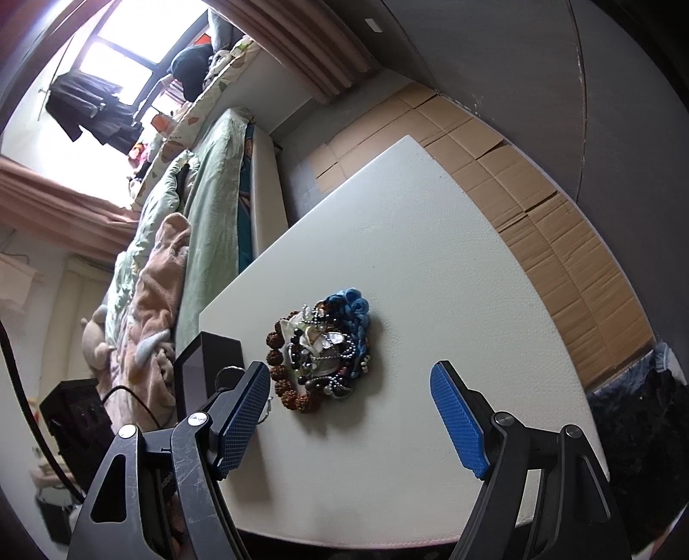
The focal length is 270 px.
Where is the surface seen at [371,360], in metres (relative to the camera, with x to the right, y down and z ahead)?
(0.018, 0.051, 0.207)

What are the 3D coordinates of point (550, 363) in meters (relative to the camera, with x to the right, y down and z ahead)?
(0.124, 0.041, 0.124)

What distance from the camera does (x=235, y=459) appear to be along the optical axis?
0.070m

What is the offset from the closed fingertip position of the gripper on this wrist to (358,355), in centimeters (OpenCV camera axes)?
(0.7, 0.9, 7.4)

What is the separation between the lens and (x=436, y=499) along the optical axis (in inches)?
5.41

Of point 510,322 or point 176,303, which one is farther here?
point 176,303

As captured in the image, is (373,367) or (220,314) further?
(220,314)

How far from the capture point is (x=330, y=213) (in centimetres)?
28.7

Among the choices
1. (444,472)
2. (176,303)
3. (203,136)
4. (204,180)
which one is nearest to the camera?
(444,472)

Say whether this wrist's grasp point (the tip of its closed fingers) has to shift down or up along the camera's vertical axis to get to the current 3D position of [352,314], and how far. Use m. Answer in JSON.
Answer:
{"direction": "up", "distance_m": 0.022}

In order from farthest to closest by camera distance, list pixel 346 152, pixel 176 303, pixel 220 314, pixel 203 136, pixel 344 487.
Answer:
pixel 203 136
pixel 346 152
pixel 176 303
pixel 220 314
pixel 344 487

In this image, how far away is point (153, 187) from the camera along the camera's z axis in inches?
54.48

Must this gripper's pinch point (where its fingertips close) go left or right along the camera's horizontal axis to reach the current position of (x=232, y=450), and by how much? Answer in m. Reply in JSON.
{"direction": "left", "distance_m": 0.039}

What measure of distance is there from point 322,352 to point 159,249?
637 mm

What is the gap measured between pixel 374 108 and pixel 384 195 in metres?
1.122

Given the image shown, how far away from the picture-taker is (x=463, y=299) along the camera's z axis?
0.571 feet

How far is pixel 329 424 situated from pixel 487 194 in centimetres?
68.9

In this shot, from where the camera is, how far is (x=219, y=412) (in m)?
0.078

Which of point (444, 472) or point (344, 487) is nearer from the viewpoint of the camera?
point (444, 472)

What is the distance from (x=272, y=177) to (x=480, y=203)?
86.1cm

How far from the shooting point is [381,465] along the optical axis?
173 millimetres

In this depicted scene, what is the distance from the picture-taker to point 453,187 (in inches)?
7.84

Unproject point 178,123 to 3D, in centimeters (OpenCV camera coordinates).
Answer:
(-106.6, -107.9, 113.5)

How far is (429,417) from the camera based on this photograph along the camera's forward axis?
0.165 meters

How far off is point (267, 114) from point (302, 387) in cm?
167.6

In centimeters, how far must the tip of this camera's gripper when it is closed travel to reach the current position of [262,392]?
4.6

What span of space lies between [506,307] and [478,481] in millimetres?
118
